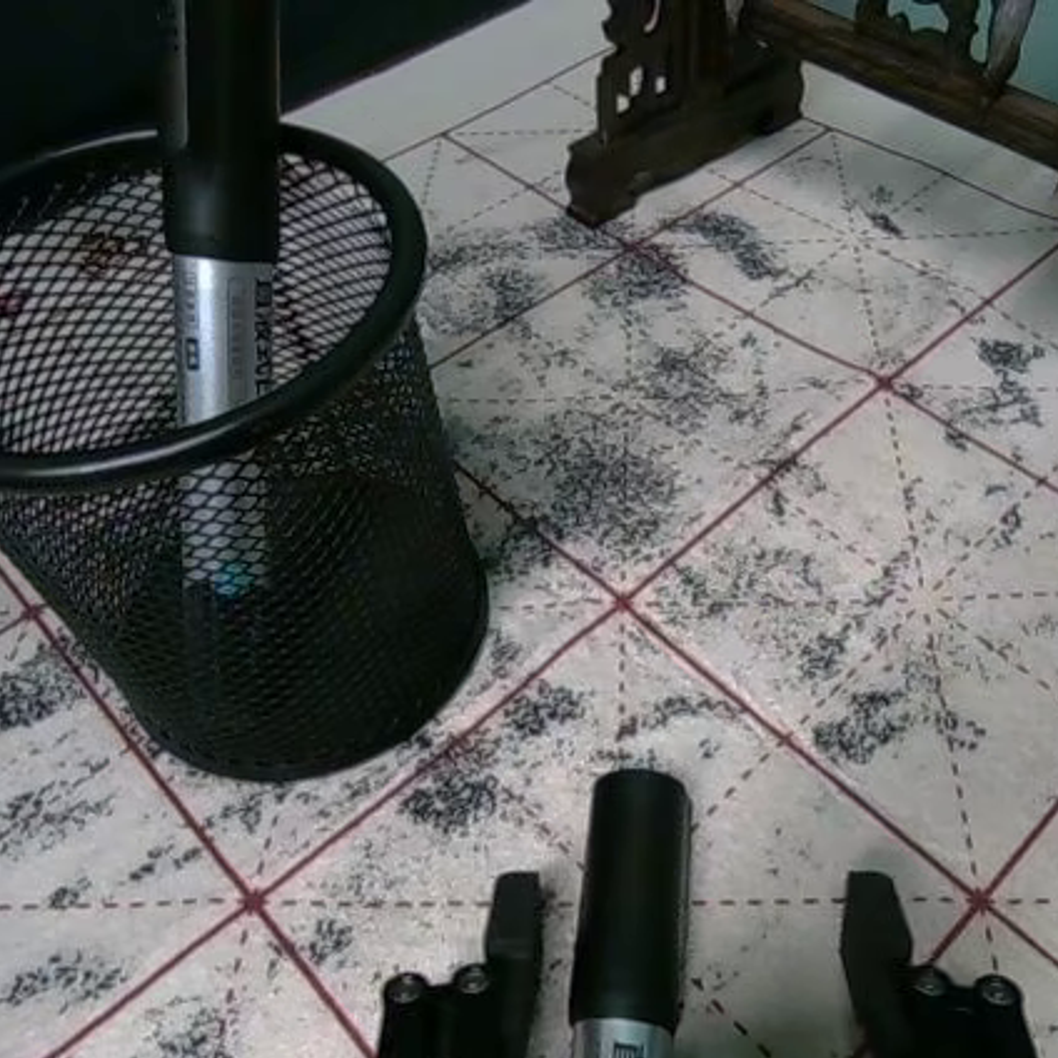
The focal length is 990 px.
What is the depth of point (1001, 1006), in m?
0.134
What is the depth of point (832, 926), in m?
0.185
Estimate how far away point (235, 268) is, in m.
0.166
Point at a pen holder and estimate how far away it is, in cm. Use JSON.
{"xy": [308, 602], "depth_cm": 16.6}
